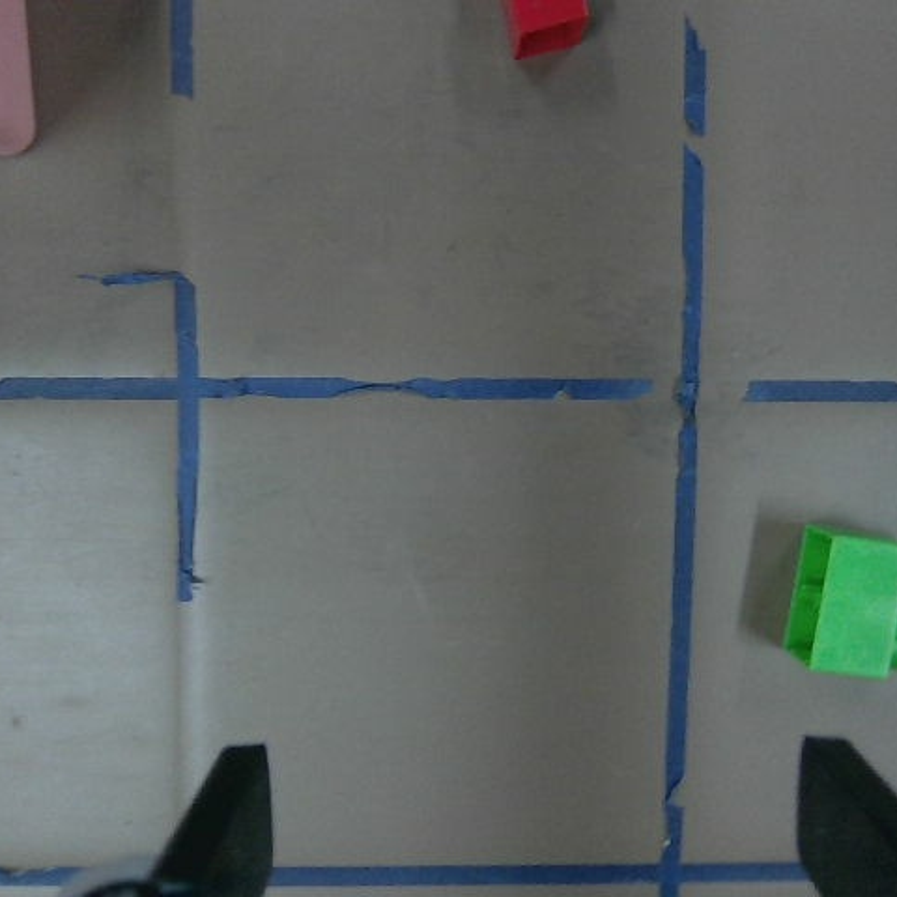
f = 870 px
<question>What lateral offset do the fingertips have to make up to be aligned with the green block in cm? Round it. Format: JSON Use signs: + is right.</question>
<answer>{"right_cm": 16}</answer>
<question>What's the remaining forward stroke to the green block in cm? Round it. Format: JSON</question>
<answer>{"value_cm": 23}</answer>
